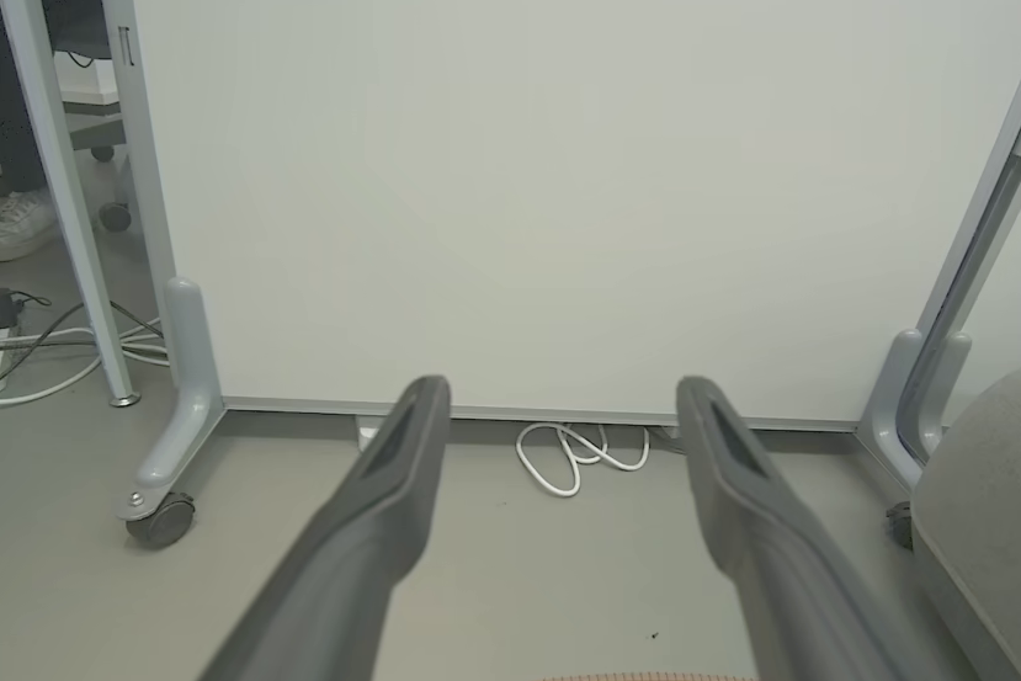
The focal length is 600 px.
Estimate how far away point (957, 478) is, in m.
0.61
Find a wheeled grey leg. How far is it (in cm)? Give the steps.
Location: (159, 512)
Opposite edges: (153, 546), (204, 305)
Size in pixels = √((204 - 153)² + (546 - 305)²) = 246 px
Actual size ≈ 27.6 cm
Depth = focal length · actual size / size in pixels = 600 · 27.6 / 246 = 67.3 cm
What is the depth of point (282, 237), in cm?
67.3
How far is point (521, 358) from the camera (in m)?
0.79
